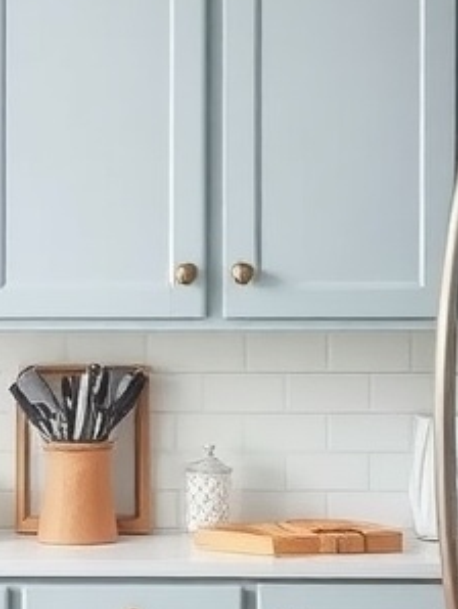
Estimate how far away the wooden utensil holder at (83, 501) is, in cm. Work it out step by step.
Edges: (77, 444), (77, 547)
Physical size ≈ 21.9 cm
Apparent size = 547 - 444 = 103 px
Focal length ≈ 2130 px
Depth = focal length * physical size / apparent size = 2130 * 21.9 / 103 = 452.9 cm
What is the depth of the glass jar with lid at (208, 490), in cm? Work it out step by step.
Edges: (208, 446), (207, 531)
Physical size ≈ 18.3 cm
Apparent size = sqrt((208 - 207)^2 + (531 - 446)^2) = 85 px
Depth = focal length * physical size / apparent size = 2130 * 18.3 / 85 = 458.6 cm
